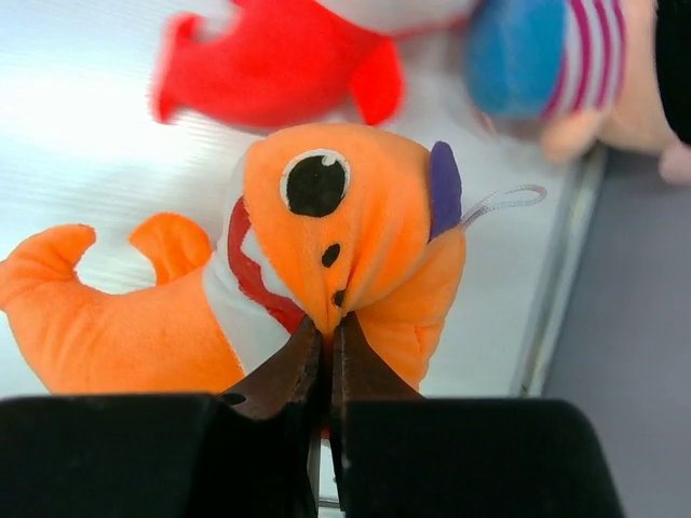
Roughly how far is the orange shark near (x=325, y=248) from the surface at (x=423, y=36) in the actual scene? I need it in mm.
210mm

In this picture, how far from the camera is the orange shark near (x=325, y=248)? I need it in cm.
12.2cm

